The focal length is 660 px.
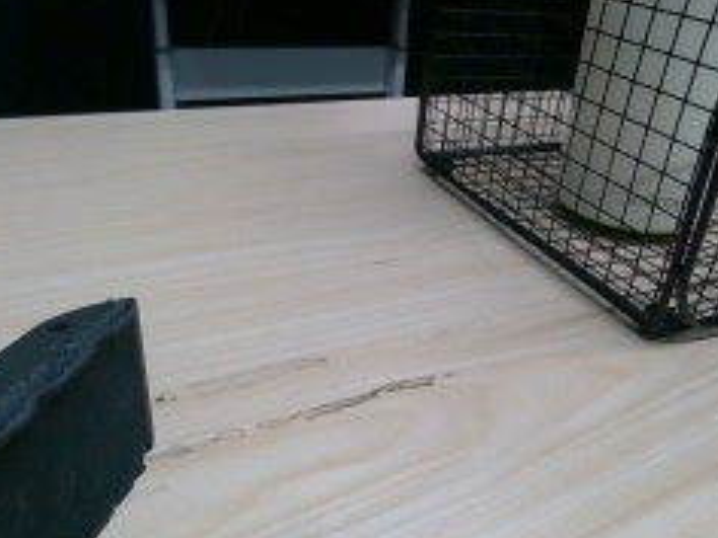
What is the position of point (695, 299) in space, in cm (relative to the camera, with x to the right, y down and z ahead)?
(15.0, 1.3, 28.2)

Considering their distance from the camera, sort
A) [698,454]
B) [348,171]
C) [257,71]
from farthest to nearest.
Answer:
[257,71] → [348,171] → [698,454]

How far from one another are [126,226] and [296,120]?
0.198m

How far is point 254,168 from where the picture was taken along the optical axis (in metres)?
0.404

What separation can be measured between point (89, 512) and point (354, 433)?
0.433ft

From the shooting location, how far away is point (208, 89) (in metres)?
2.033

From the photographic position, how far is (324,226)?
337 mm

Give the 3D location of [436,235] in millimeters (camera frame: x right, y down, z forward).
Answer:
(40, -17, 332)

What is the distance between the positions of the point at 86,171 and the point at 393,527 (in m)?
0.297

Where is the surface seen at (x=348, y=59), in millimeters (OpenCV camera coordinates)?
(-30, -686, 2177)

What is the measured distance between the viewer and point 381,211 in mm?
358

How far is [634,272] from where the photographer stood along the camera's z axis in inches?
11.72

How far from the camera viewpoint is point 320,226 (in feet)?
1.106

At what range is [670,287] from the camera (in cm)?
24.7

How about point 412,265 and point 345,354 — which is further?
point 412,265

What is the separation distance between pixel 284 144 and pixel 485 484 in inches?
12.18

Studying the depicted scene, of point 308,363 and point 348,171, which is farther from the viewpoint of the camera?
point 348,171

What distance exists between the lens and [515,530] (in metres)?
0.174

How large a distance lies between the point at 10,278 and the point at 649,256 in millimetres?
289

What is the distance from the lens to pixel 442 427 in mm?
209

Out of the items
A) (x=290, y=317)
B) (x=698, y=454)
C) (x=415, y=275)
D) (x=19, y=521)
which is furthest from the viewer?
(x=415, y=275)

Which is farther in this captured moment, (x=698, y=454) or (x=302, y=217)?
(x=302, y=217)

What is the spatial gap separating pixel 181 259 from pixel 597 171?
20.7 centimetres
